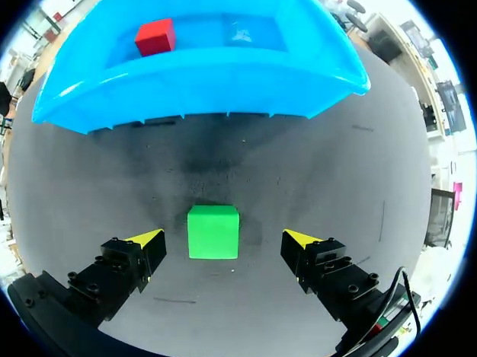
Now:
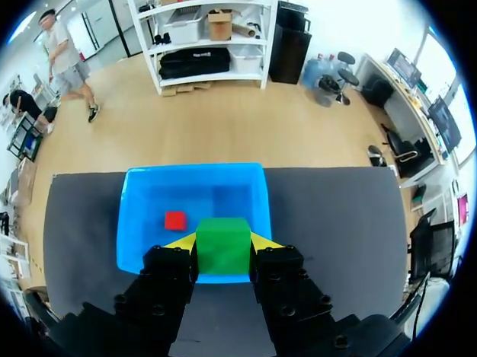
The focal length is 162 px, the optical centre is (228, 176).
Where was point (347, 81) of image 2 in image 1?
[355, 25]
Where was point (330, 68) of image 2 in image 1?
[337, 9]
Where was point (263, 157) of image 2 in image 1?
hidden
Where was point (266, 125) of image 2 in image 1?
hidden
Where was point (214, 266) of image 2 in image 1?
moved
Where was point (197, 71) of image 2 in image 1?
out of view
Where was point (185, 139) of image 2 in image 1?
hidden
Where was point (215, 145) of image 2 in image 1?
hidden
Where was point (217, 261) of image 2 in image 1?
moved
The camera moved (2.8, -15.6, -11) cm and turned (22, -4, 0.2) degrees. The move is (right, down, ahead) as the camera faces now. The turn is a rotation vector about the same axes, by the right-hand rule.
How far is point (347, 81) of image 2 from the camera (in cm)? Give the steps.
In image 1: (355, 25)
Lens distortion: too large to triangulate
Depth by eye ≈ 119.5 cm
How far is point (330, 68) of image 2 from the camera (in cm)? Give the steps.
In image 1: (337, 9)
Lens distortion: too large to triangulate
Depth by eye ≈ 125.2 cm
